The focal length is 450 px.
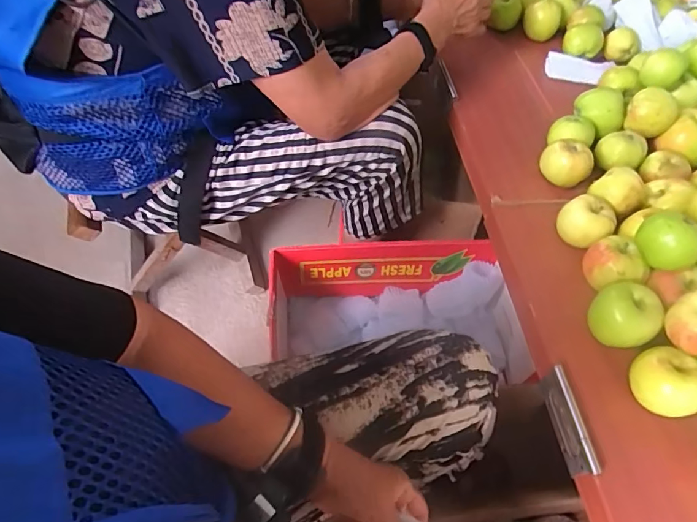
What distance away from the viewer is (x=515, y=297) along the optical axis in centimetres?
53.6

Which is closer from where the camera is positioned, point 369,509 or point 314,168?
point 369,509

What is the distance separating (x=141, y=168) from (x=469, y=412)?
1.642 ft

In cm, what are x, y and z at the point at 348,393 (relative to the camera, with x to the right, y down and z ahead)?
(0.0, 12.5, 42.2)

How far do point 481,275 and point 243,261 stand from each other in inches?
20.23

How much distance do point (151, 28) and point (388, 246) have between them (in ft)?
1.50

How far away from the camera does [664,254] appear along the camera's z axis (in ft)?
1.56

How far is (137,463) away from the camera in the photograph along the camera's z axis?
0.23m

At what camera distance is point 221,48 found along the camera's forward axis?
0.46 m

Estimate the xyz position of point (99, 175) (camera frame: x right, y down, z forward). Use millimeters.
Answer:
(-329, -113, 592)

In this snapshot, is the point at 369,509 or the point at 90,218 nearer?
the point at 369,509

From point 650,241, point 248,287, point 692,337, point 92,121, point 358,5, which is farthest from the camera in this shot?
point 248,287

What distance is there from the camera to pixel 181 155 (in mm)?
603

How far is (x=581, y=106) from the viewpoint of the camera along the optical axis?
65.6 centimetres

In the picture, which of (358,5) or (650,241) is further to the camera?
(358,5)

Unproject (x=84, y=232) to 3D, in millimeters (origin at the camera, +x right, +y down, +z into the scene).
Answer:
(-405, -44, 687)

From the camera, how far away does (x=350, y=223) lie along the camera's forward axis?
74.9 centimetres

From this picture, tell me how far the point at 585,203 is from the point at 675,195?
118mm

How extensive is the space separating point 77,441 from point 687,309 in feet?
1.67

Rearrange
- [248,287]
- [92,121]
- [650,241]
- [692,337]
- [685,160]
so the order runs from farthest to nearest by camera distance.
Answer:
[248,287], [685,160], [92,121], [650,241], [692,337]

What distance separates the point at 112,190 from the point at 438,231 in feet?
1.80

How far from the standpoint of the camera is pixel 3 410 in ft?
0.65

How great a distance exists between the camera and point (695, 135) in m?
0.62
